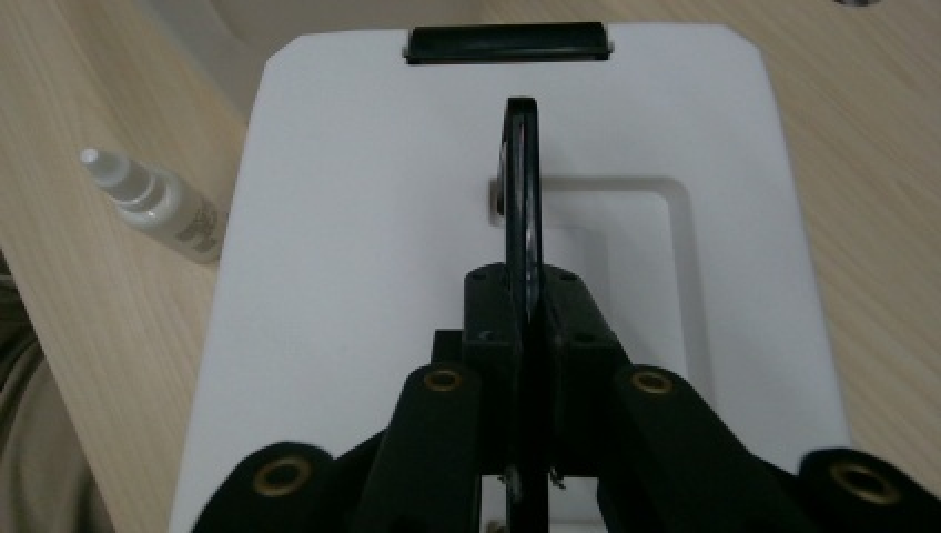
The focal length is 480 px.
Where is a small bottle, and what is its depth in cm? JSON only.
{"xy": [158, 203], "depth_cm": 20.9}
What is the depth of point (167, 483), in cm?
22.6
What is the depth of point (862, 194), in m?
0.263
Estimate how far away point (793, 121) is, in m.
0.277
